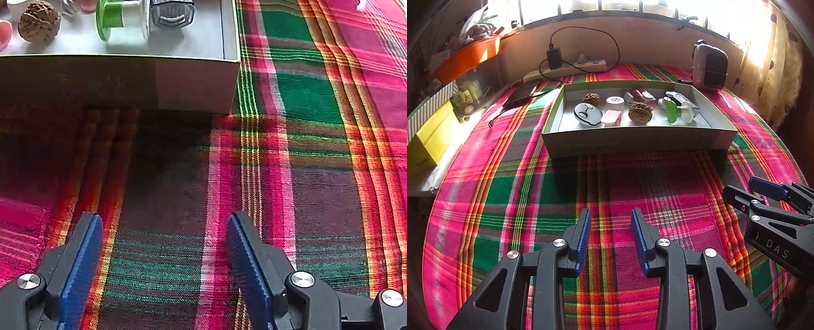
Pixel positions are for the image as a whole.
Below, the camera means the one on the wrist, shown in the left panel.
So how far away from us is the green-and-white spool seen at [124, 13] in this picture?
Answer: I'd say 0.167 m.
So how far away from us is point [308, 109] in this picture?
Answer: I'd say 0.169 m.
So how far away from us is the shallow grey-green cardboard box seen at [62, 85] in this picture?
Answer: I'd say 0.141 m.
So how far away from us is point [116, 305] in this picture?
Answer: I'd say 0.109 m.
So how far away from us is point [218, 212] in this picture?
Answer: I'd say 0.134 m.
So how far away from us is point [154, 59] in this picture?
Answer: I'd say 0.129 m.
